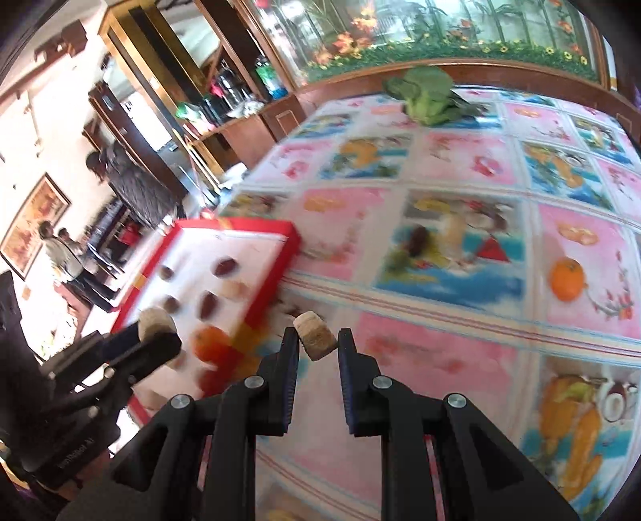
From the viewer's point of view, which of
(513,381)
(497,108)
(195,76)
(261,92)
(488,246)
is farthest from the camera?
(195,76)

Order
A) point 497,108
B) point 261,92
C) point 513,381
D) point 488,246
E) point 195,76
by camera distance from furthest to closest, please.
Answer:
point 195,76 > point 261,92 > point 497,108 > point 488,246 > point 513,381

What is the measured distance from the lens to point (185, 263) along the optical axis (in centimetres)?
32.3

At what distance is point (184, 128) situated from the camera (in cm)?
153.0

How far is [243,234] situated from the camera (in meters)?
0.301

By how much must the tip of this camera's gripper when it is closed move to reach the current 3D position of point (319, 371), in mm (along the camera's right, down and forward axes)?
(0, 37, 41)

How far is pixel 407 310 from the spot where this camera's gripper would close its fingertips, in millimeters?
77

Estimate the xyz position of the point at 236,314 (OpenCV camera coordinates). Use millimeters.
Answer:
(-79, 42, 230)

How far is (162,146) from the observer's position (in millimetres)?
3438

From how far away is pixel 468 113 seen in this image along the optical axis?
0.877 feet

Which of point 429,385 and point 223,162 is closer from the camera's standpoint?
point 429,385

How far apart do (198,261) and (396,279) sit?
10.12 inches

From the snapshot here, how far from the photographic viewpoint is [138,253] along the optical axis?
2.771 meters

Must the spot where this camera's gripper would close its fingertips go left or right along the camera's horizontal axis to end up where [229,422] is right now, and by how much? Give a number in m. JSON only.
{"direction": "left", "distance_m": 0.028}

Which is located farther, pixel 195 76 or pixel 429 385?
pixel 195 76

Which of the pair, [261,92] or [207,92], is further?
[207,92]

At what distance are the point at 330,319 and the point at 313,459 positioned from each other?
4.27 inches

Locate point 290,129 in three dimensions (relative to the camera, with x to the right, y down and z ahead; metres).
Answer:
(-0.166, -0.854, 1.313)

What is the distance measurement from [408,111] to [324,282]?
0.312 meters

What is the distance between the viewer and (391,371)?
14.9cm

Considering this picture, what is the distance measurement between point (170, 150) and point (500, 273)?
4.679m

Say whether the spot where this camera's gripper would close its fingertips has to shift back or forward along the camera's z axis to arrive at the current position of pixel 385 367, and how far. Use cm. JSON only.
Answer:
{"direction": "forward", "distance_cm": 2.3}

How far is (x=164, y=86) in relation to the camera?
4.043ft

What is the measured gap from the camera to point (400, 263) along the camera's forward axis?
19.7cm

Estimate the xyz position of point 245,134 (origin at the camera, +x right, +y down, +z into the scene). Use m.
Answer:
(-0.461, -0.873, 1.355)

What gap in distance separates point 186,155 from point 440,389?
2.362 meters

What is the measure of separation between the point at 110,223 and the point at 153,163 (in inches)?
40.55
